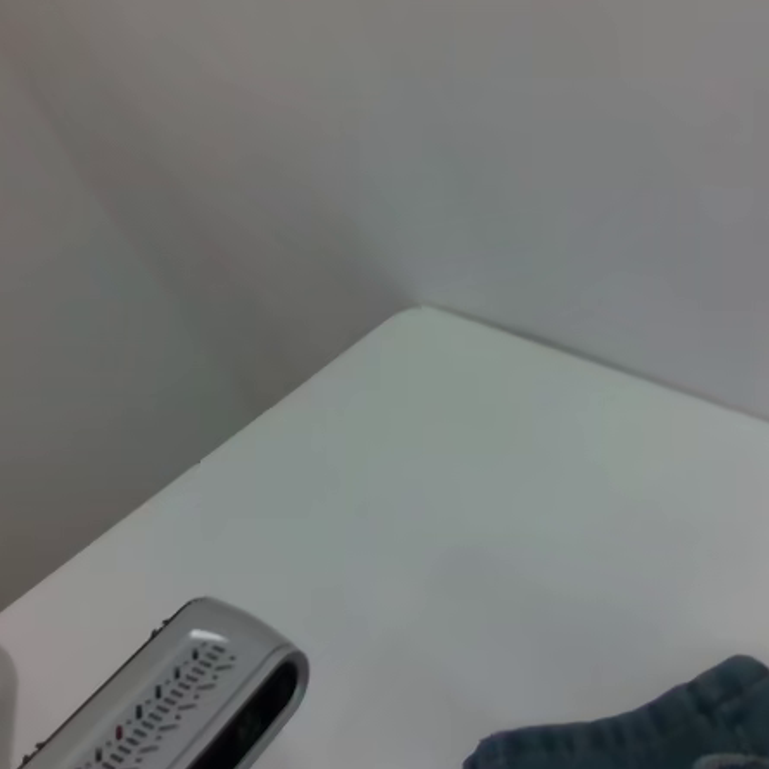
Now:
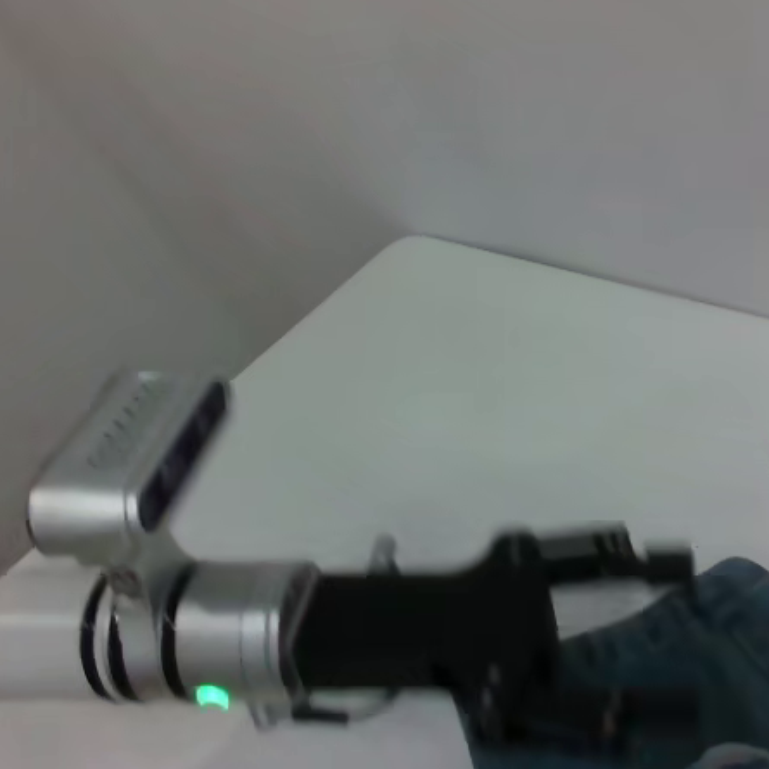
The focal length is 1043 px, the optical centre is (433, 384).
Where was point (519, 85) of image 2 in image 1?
[542, 183]
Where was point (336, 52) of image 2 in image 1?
[361, 134]
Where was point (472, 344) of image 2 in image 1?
[478, 421]
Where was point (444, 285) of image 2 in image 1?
[451, 359]
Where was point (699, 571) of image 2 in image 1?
[703, 669]
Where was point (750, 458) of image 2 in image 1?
[752, 556]
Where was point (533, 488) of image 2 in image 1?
[538, 570]
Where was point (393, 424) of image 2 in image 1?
[398, 495]
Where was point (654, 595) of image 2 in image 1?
[661, 692]
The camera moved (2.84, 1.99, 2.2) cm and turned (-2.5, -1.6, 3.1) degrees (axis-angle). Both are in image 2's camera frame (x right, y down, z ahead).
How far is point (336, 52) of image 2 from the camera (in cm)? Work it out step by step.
Same point in image 1: (361, 134)
Lens distortion: small
Corrected for the turn = (361, 134) rotated by (2.5, 1.6, -3.1) degrees = (375, 89)
Parallax in x = 375 - 336 = 39 px
Pixels from centre = 375 - 433 = -58 px
Depth = (focal length · move right - pixels from centre · move ahead) / parallax = (1043 · 2.84 - (-58) · 2.2) / 39 = (2962.12 - (-127.6)) / 39 = 3089.72 / 39 = 79.2 cm
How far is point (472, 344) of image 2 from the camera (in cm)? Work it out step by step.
Same point in image 1: (478, 421)
Lens distortion: small
Corrected for the turn = (478, 421) rotated by (2.5, 1.6, -3.1) degrees = (508, 372)
Parallax in x = 508 - 472 = 36 px
Pixels from centre = 508 - 433 = 75 px
Depth = (focal length · move right - pixels from centre · move ahead) / parallax = (1043 · 2.84 - 75 · 2.2) / 36 = (2962.12 - 165) / 36 = 2797.12 / 36 = 77.7 cm
